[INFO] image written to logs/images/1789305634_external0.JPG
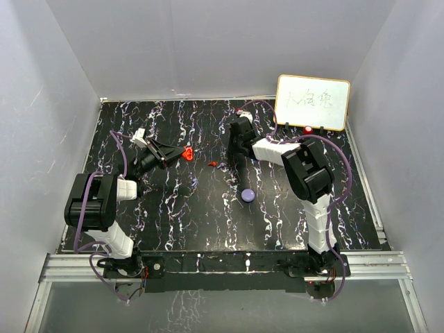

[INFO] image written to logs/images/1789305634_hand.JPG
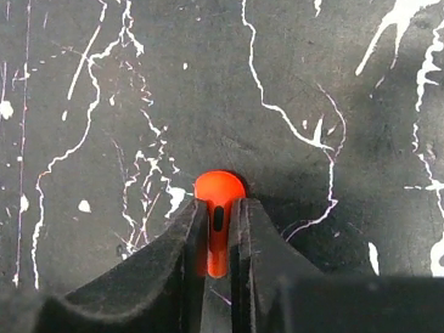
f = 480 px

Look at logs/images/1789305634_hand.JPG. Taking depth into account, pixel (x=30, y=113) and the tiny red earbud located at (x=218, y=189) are 8.1 centimetres apart.
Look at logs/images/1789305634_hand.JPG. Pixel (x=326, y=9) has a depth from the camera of 14.1 centimetres.
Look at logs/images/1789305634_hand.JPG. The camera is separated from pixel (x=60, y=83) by 17.5 centimetres.
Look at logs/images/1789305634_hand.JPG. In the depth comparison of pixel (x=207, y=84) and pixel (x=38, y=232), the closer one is pixel (x=207, y=84).
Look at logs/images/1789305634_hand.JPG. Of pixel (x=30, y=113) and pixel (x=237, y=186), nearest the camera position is pixel (x=237, y=186).
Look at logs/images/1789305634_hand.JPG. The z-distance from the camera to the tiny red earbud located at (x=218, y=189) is 15.1 centimetres.
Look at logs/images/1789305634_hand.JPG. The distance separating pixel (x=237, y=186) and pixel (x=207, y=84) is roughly 3.5 centimetres.
